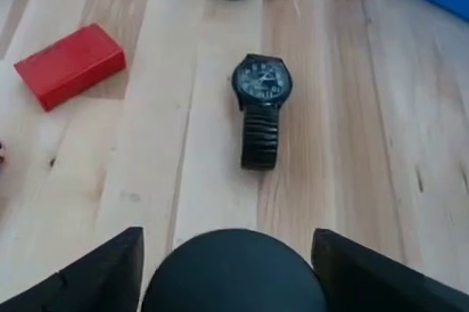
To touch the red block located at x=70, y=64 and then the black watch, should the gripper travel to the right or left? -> Right.
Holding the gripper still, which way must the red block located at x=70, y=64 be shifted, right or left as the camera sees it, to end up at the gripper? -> Right.
